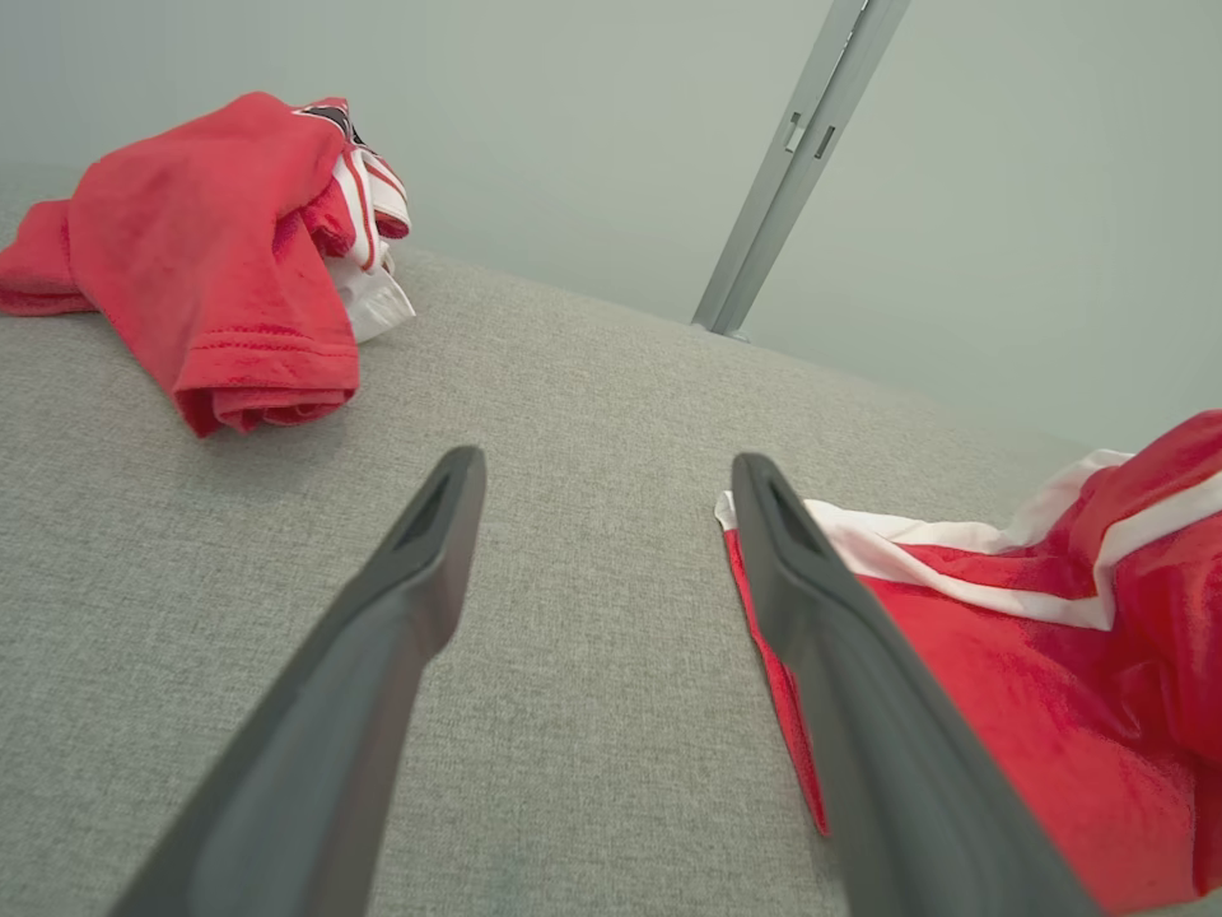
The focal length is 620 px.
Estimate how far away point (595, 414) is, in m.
0.30
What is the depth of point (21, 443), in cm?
19.5
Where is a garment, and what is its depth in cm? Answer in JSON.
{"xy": [208, 214], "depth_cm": 19.8}
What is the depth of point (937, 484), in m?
0.36
